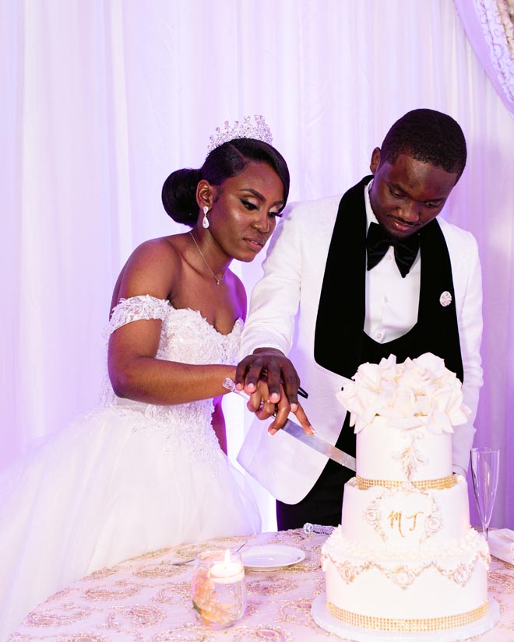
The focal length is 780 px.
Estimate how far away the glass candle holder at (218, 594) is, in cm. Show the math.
Endpoints: (218, 550), (218, 629)
True size: about 13.8 cm
Apparent size = 629 - 550 = 79 px
Distance = focal length * true size / apparent size = 780 * 13.8 / 79 = 136.3 cm
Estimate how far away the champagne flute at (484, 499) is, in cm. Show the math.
Endpoints: (487, 448), (487, 540)
True size: about 20.0 cm
Apparent size = 540 - 448 = 92 px
Distance = focal length * true size / apparent size = 780 * 20.0 / 92 = 169.6 cm
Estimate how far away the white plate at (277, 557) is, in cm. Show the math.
Endpoints: (241, 558), (305, 555)
True size: about 14.5 cm
Apparent size = sqrt((305 - 241)^2 + (558 - 555)^2) = 64 px
Distance = focal length * true size / apparent size = 780 * 14.5 / 64 = 176.7 cm
